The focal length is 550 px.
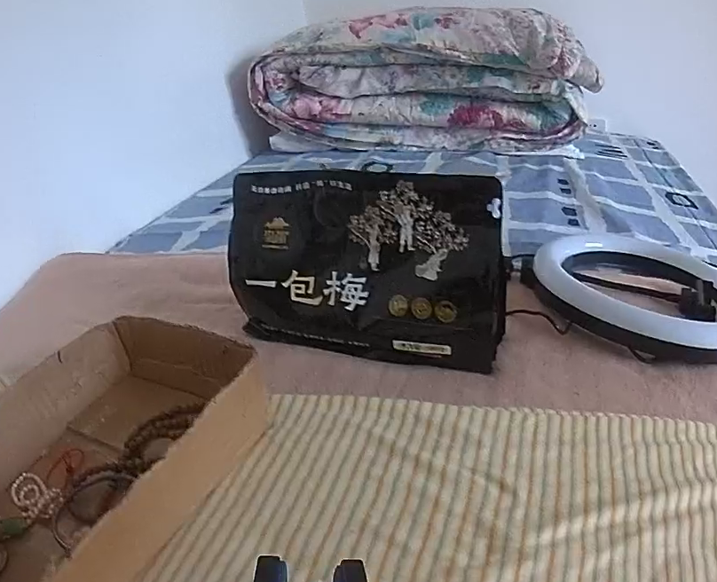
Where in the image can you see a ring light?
(645, 295)

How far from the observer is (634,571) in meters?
0.249

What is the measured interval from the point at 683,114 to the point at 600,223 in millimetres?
951

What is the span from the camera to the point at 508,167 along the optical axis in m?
1.019

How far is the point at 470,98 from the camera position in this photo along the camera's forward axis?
3.629 ft

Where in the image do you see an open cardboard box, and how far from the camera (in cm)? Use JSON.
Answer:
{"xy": [207, 452], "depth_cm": 31.2}

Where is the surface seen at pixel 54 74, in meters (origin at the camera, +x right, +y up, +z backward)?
(-0.440, 0.362, -0.702)

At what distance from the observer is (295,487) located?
1.074ft

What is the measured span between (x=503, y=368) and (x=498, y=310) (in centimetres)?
5.3

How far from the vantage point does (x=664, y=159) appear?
1162 millimetres

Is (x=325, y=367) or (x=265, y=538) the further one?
(x=325, y=367)

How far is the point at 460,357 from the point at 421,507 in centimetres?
14.9

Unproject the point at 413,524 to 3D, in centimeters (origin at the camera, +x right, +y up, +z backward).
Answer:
(3.4, -13.3, -29.5)

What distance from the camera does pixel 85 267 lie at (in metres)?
0.692

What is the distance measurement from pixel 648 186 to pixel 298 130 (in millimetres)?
744

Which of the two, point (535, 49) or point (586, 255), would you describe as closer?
point (586, 255)

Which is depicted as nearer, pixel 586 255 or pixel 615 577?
pixel 615 577

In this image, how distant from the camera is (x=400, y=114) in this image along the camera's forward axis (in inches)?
44.91

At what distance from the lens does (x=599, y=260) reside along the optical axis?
0.591 meters
